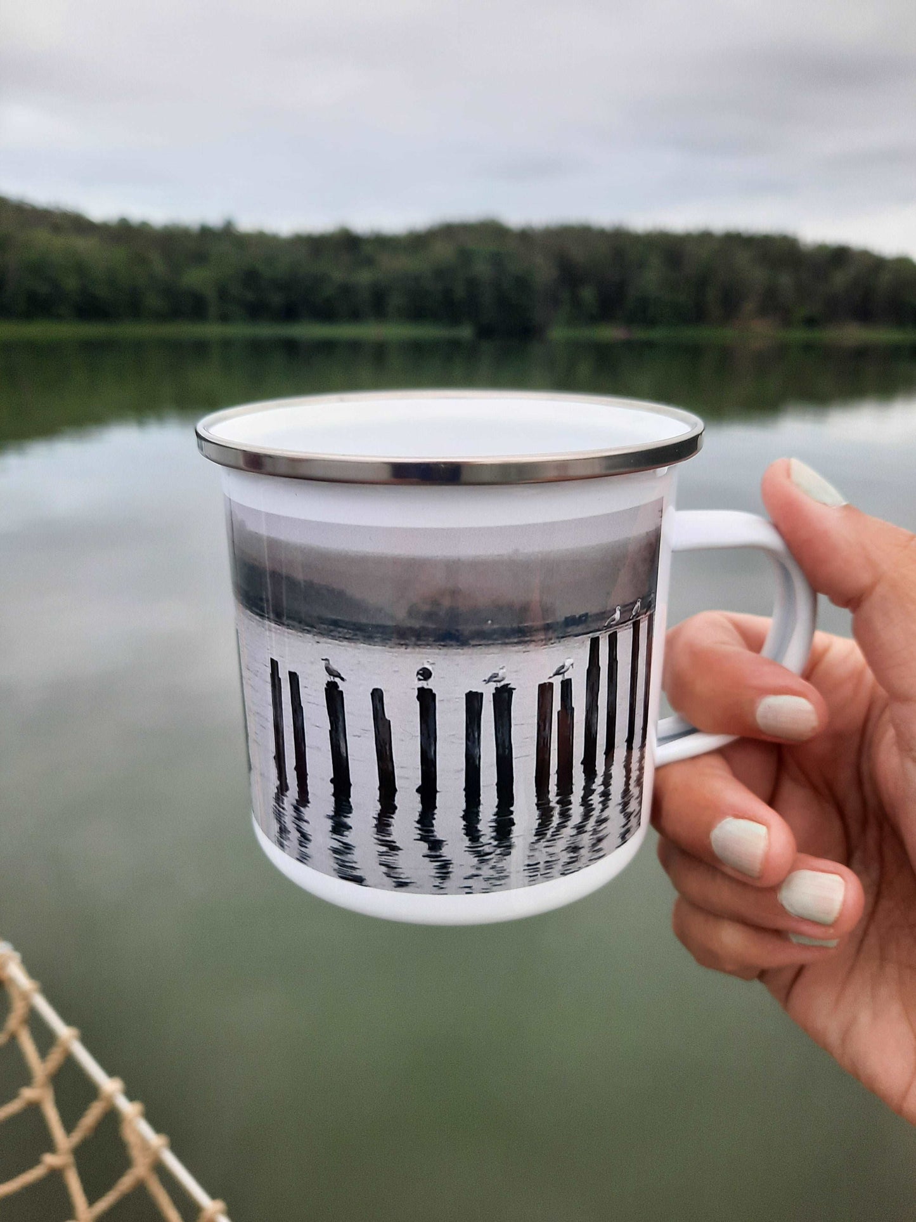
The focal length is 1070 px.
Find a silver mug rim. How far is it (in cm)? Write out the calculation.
Position in the image: (449, 465)
Opposite edges: (199, 446), (701, 442)
Apparent span = sqrt((701 - 199)^2 + (446 - 442)^2) = 502 px
Physical span ≈ 7.5 cm
Depth = focal length * physical span / apparent span = 1070 * 7.5 / 502 = 16.0 cm
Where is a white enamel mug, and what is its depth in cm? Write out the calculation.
Position in the image: (462, 636)
Opposite edges: (433, 919), (491, 391)
Apparent span = sqrt((491 - 433)^2 + (919 - 391)^2) = 531 px
Physical span ≈ 8.6 cm
Depth = focal length * physical span / apparent span = 1070 * 8.6 / 531 = 17.3 cm
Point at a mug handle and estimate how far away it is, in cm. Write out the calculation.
Position in the image: (784, 610)
Opposite edges: (714, 749), (760, 517)
Apparent span = sqrt((760 - 714)^2 + (749 - 517)^2) = 237 px
Physical span ≈ 4.9 cm
Depth = focal length * physical span / apparent span = 1070 * 4.9 / 237 = 22.1 cm
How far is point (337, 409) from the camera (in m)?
0.221
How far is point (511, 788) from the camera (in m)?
0.174
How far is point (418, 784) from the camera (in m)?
0.171
